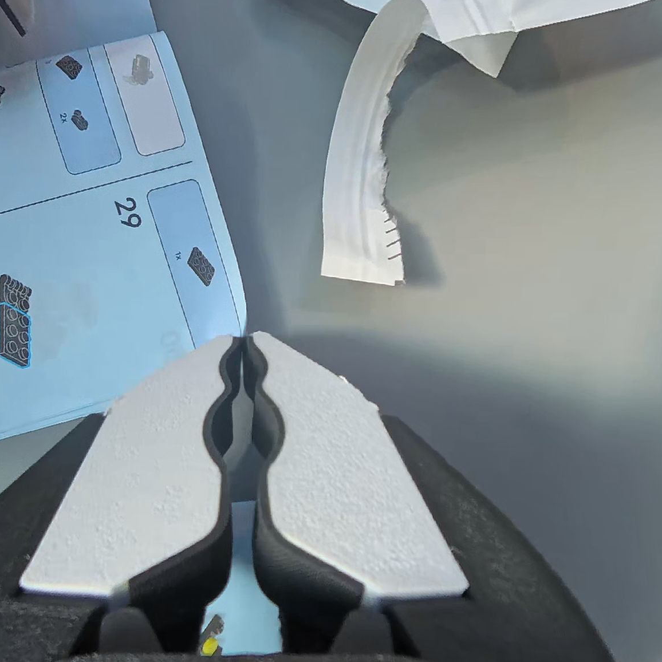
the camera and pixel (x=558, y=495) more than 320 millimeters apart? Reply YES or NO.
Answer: NO
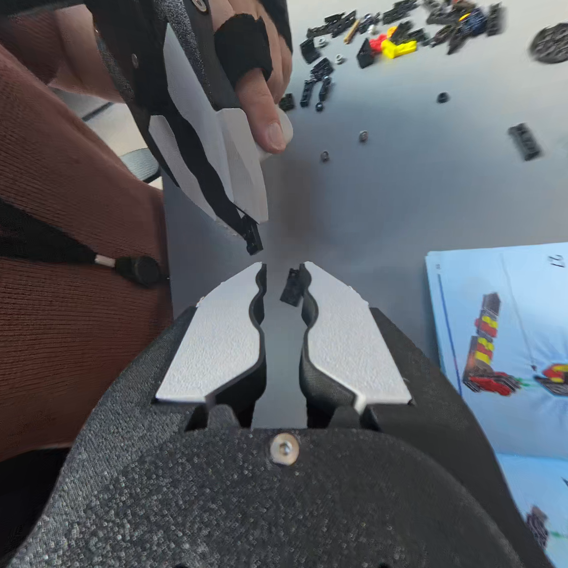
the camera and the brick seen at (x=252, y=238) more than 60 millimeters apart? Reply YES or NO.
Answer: YES
